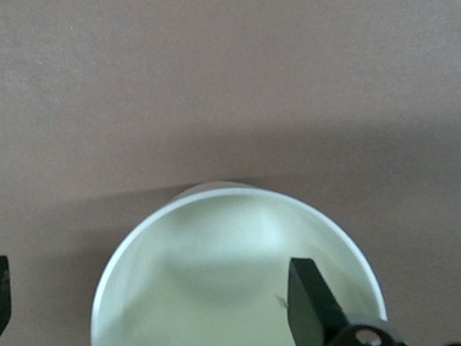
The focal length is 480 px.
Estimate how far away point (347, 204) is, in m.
0.20
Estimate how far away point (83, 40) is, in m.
0.21
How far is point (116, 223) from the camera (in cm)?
20.6
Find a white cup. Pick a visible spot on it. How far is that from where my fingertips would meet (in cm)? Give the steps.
Where the fingertips would meet: pixel (149, 284), depth ≈ 16.4 cm
White cup: pixel (190, 317), depth ≈ 19.0 cm
Forward = object depth − fingertip depth = 19.0 − 16.4 = 2.6 cm
Right of the fingertips ≈ 1.5 cm
Down from the fingertips ≈ 2.3 cm
Total distance = √(forward² + right² + down²) = √(2.6² + 1.5² + 2.3²) = 3.8 cm
